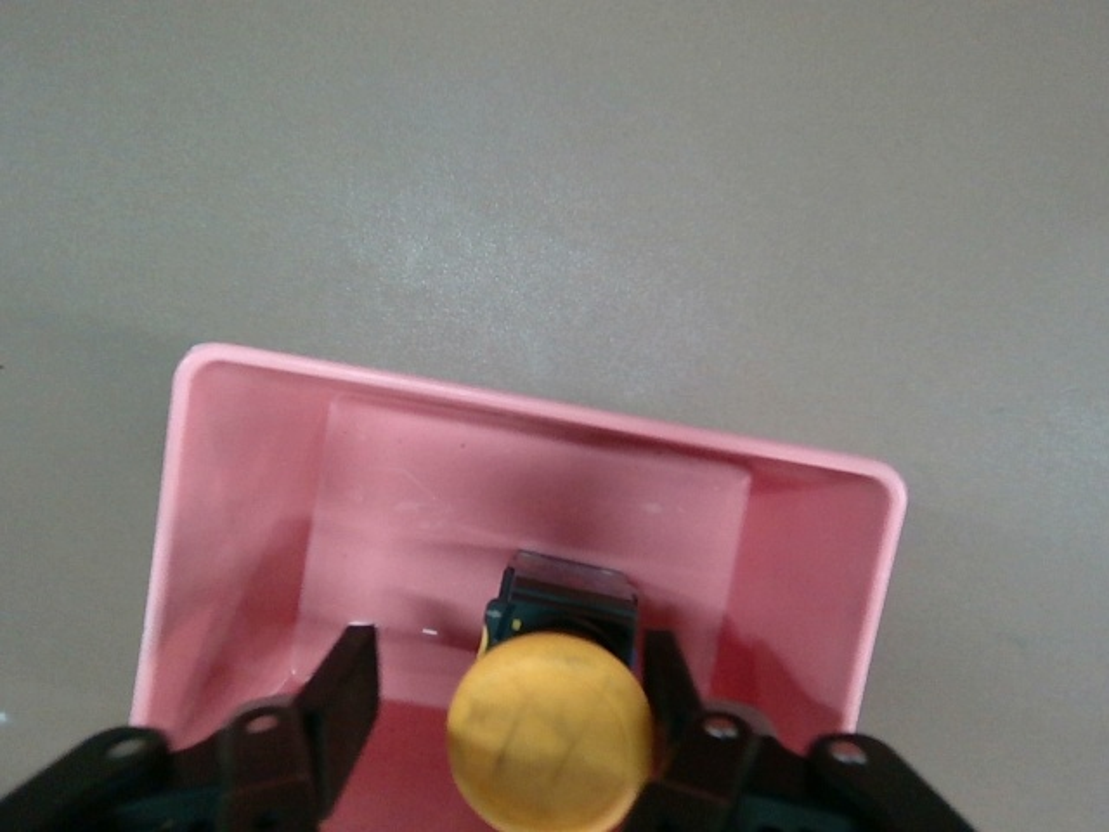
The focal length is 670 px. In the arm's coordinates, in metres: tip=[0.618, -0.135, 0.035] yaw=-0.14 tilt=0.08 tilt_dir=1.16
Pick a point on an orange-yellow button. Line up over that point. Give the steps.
Orange-yellow button: pixel (551, 728)
Where the gripper would land: (514, 662)
Offset right in the image ≈ 0.007 m
Offset up in the image ≈ 0.005 m (as if seen from straight overhead; perspective puts the point's pixel below the landing spot)
Image right, in the arm's axes = (cos(yaw), sin(yaw)) = (cos(-0.14), sin(-0.14)) = (0.990, -0.140)
Image up, in the arm's axes = (-sin(yaw), cos(yaw)) = (0.140, 0.990)
Move = offset right × image right + offset up × image up = 0.007 × (0.990, -0.140) + 0.005 × (0.140, 0.990) = (0.008, 0.004) m
New position = tip + move = (0.618, -0.135) + (0.008, 0.004) = (0.626, -0.131) m
Distance to move = √(0.008² + 0.004²) = 0.009 m
Lined up already (within 0.02 m)? 0.009 < 0.02, so yes
